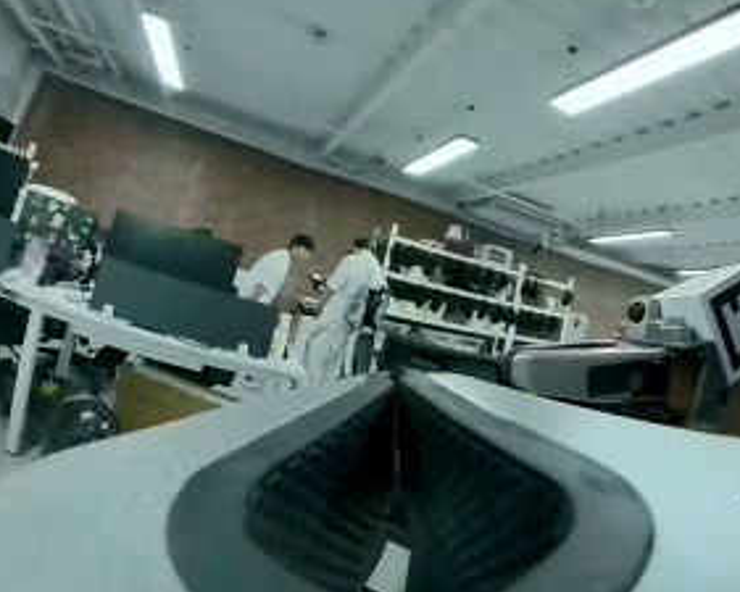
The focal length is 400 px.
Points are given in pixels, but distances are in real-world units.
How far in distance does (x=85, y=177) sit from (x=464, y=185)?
4.532 meters

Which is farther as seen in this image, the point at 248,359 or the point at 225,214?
the point at 225,214

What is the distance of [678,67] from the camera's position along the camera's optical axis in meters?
1.359

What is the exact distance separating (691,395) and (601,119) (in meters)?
3.356

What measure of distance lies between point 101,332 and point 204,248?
60.6 cm

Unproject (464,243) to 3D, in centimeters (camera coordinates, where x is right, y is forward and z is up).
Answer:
(118.4, 487.7, 62.8)

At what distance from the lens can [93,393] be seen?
242.6cm

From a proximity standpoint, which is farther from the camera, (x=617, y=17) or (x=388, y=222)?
(x=388, y=222)

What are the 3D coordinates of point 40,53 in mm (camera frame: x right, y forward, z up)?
(-3954, 3279, 2541)

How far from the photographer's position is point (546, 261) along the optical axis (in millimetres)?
4943

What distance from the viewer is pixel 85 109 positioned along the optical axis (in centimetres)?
366.0

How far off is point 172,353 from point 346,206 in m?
3.291

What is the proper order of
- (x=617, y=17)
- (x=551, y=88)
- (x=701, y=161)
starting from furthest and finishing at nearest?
(x=701, y=161)
(x=551, y=88)
(x=617, y=17)

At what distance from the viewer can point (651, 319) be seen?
0.270m

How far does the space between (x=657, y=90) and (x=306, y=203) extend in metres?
3.667

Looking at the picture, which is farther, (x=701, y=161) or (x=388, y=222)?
(x=388, y=222)

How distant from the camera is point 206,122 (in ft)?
13.403

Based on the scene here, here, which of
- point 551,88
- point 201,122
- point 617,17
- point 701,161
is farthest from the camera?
point 201,122

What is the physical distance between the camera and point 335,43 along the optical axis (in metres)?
2.575

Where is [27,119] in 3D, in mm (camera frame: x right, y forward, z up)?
(-4041, 3476, 1764)

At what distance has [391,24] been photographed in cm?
221.1

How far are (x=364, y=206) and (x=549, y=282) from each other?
8.185 ft

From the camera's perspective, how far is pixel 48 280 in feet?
5.391
